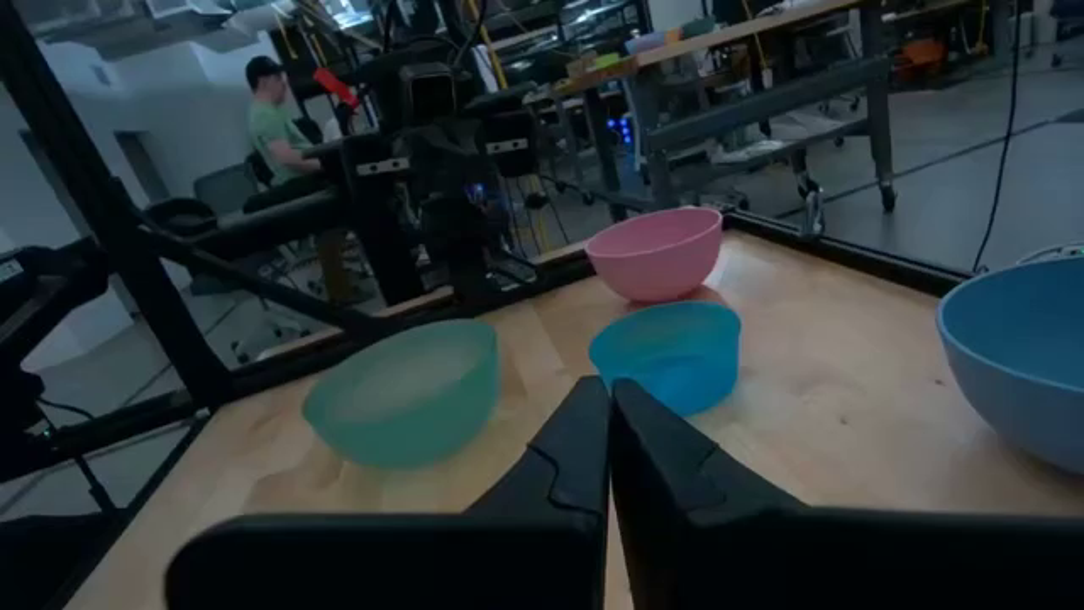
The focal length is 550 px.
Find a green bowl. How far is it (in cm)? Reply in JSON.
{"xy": [366, 422], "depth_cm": 39.8}
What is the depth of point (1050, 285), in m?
0.31
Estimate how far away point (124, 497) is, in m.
0.54
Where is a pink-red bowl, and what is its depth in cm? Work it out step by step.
Pixel: (652, 255)
Edges: (595, 268), (718, 246)
Size in pixels = √((718 - 595)² + (268 - 246)²) = 125 px
Actual size ≈ 12.6 cm
Depth = focal length · actual size / size in pixels = 550 · 12.6 / 125 = 55.4 cm
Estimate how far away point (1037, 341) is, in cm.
31.2
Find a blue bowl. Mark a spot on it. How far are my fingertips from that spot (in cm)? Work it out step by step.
Where the fingertips would meet: pixel (600, 402), depth ≈ 10.9 cm
Blue bowl: pixel (668, 348), depth ≈ 47.1 cm
Ahead = object depth - fingertip depth = 47.1 - 10.9 = 36.2 cm
Right of the fingertips ≈ 9.3 cm
Down from the fingertips ≈ 1.6 cm
Distance = √(ahead² + right² + down²) = √(36.2² + 9.3² + 1.6²) = 37.4 cm
